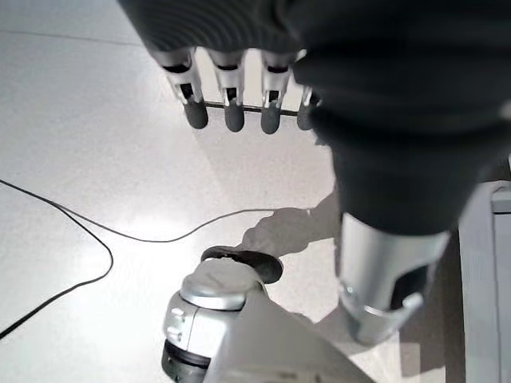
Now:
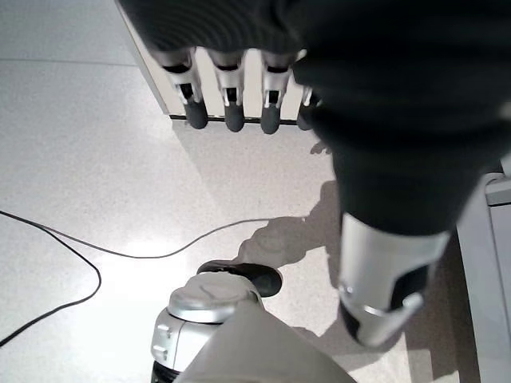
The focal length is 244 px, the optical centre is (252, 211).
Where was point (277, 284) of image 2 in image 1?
[277, 272]
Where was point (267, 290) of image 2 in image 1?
[267, 277]
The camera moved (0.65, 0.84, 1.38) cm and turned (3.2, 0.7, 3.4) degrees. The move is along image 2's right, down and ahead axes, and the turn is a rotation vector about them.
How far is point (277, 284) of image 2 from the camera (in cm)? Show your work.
Match in image 1: (277, 272)
Lens distortion: small
With the camera's turn undone = (277, 272) rotated by (-3.2, -0.7, -3.4) degrees = (278, 285)
Shift in x = 278 - 277 = 1 px, too small to triangulate
Depth ~ 57.0 cm
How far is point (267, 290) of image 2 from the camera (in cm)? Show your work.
Match in image 1: (267, 277)
Lens distortion: small
With the camera's turn undone = (267, 277) rotated by (-3.2, -0.7, -3.4) degrees = (269, 291)
Shift in x = 269 - 267 = 2 px, too small to triangulate
Depth ~ 55.4 cm
